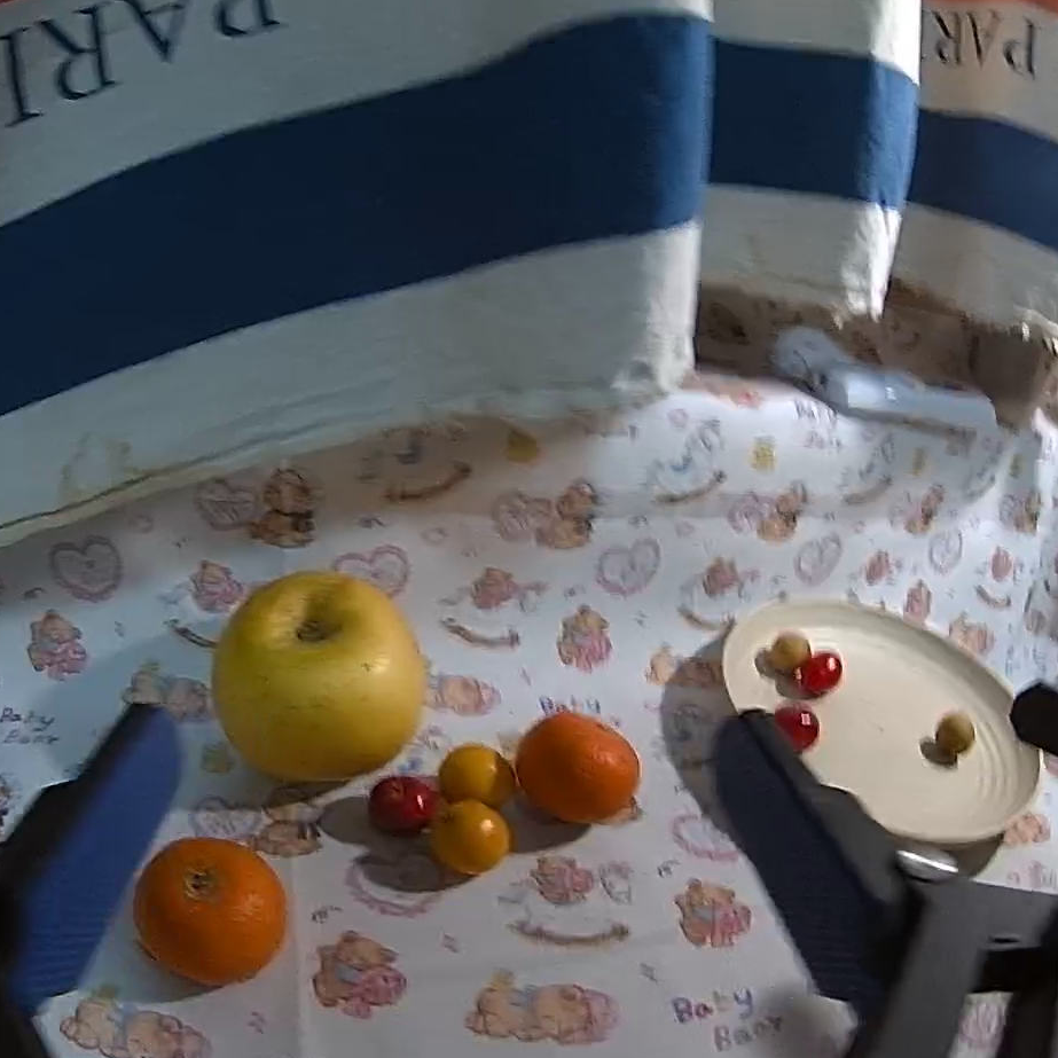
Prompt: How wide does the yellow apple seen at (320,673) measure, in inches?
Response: about 3.2 in

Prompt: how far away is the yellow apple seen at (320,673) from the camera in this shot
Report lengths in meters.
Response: about 0.240 m

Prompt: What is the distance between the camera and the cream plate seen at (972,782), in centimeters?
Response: about 26.8 cm

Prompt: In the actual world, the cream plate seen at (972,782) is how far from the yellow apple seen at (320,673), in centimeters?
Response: about 32.9 cm

